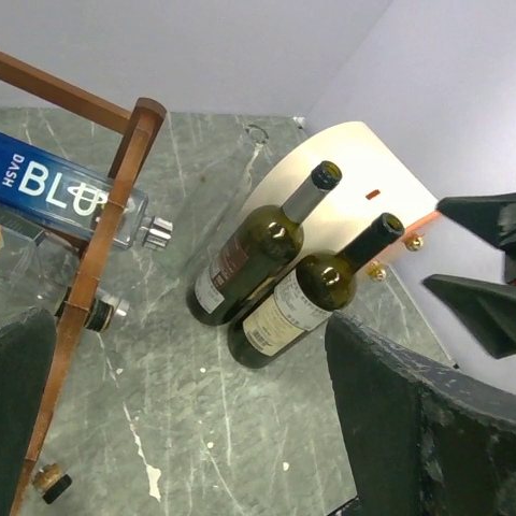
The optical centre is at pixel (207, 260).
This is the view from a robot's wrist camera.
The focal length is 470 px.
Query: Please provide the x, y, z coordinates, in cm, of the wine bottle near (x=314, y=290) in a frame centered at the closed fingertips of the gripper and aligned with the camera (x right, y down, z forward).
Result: (12.3, 1.5, 35.8)
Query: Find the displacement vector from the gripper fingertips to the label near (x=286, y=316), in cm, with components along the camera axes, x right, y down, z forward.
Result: (9.8, 4.7, 39.1)
